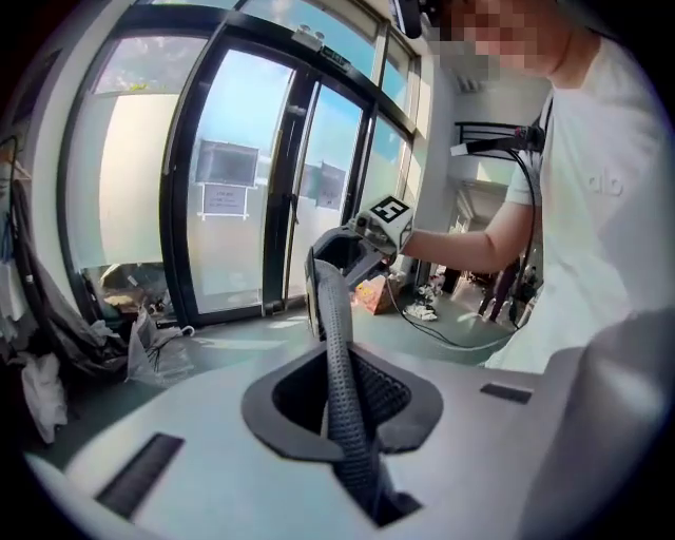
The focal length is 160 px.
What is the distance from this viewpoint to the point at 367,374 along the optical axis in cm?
7.8

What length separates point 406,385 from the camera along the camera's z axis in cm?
6.0

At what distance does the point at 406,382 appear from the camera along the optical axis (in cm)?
6.1

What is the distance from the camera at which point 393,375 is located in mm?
66

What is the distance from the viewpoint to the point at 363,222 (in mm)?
257
